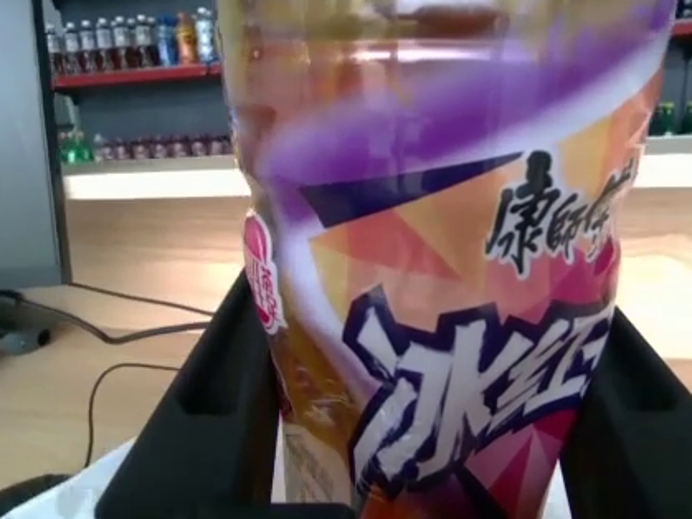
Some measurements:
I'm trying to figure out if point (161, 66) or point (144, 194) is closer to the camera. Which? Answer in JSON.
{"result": "point (144, 194)"}
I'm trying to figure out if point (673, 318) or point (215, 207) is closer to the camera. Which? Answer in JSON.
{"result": "point (673, 318)"}
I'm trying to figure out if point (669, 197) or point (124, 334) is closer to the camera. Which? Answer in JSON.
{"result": "point (669, 197)"}
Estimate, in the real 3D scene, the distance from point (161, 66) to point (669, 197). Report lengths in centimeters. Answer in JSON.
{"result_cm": 167.2}
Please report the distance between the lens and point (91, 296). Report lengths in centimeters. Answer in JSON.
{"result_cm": 57.7}
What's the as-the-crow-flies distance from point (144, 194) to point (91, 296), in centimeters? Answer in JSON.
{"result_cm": 21.2}
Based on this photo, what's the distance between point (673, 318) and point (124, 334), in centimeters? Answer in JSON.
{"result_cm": 51.8}
